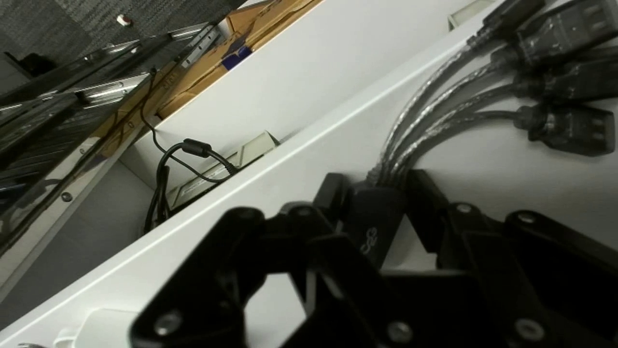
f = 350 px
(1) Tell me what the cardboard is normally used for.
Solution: Packing and shipping things
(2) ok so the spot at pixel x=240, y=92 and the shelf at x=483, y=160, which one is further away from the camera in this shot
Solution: the spot at pixel x=240, y=92
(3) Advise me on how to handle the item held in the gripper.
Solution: Grip its solid body; don't yank the wires
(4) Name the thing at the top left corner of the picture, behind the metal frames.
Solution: It is a dark grey patterned carpet floor.
